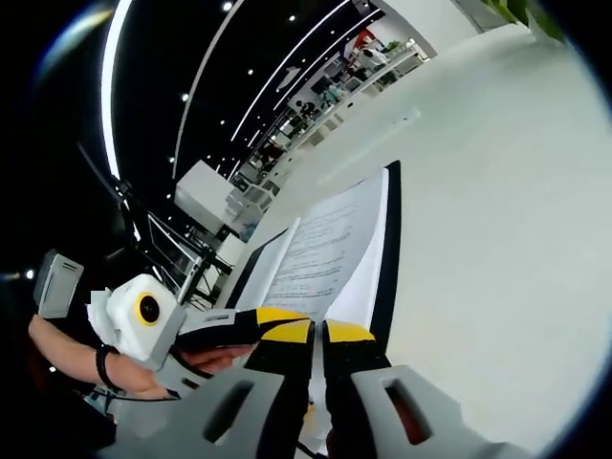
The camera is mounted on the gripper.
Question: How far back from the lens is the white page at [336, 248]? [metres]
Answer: 0.22

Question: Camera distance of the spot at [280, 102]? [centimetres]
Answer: 492

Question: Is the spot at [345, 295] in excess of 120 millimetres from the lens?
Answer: yes

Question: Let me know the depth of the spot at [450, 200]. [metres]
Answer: 0.14

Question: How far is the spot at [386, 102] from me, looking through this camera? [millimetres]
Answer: 500

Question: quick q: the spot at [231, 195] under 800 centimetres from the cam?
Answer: yes

